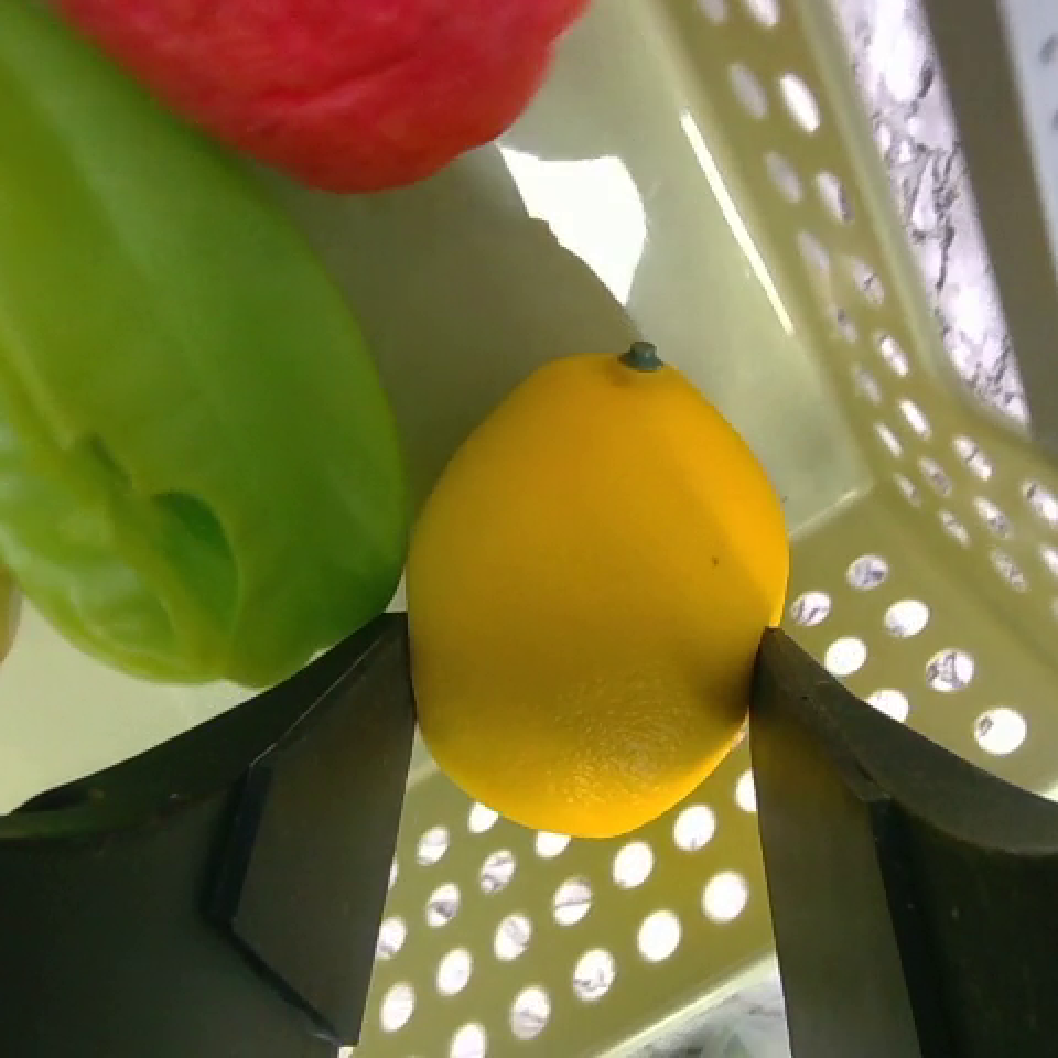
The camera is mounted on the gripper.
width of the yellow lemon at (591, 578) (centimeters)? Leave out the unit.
6.8
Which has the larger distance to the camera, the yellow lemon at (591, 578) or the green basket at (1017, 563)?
green basket
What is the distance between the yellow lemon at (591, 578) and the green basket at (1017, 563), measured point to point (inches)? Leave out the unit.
3.1
